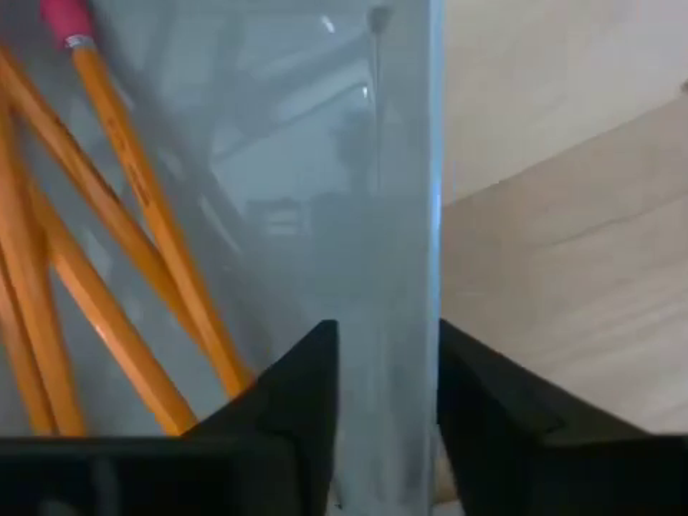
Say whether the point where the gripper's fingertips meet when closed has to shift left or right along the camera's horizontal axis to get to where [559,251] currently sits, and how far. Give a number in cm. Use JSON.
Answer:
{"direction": "right", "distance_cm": 5.9}

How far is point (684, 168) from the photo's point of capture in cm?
14.0

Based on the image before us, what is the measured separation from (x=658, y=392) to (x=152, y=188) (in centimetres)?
17.3

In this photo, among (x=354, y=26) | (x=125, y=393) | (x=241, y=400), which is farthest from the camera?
(x=125, y=393)

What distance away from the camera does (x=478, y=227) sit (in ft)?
0.48

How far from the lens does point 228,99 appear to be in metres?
0.14

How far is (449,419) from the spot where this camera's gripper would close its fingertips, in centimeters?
2.5

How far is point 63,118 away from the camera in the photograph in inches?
5.70

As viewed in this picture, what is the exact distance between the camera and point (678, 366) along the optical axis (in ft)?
0.50

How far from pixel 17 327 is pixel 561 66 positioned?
0.523ft

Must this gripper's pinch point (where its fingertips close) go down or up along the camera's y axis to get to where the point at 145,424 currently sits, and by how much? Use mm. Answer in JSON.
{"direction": "down", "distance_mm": 40}

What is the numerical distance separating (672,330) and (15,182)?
193 mm

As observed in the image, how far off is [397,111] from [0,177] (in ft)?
0.33

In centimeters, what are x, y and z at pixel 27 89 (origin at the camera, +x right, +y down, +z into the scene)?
(-8.3, -4.4, 12.1)

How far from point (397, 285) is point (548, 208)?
0.05 meters

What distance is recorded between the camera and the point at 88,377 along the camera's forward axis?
161 millimetres

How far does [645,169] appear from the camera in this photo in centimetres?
14.1

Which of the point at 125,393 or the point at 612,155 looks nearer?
the point at 612,155

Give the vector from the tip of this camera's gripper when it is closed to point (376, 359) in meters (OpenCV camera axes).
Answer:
(0.001, 0.014, 0.046)

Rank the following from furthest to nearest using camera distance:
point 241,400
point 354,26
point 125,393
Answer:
point 125,393 > point 354,26 > point 241,400

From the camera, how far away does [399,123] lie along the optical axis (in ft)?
0.44

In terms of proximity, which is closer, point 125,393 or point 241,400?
point 241,400

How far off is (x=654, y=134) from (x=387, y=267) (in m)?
0.09

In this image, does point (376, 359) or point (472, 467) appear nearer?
point (472, 467)

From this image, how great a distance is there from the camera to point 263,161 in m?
0.15

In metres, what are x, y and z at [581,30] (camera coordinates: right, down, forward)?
(0.069, -0.066, 0.134)

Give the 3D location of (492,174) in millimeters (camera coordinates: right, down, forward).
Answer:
(46, -26, 144)
